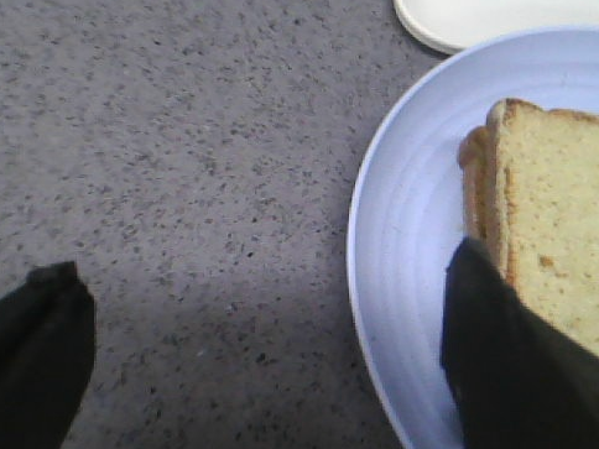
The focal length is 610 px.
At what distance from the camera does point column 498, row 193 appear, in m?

Estimated at 0.216 meters.

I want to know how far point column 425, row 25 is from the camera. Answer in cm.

28.9 centimeters or so.

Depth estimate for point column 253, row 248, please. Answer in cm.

Somewhere near 24.4 centimeters.

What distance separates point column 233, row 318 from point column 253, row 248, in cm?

Roughly 2.9 centimeters in a straight line.

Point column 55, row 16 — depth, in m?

It's 0.282 meters away.

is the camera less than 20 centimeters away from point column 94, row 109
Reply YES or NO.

NO

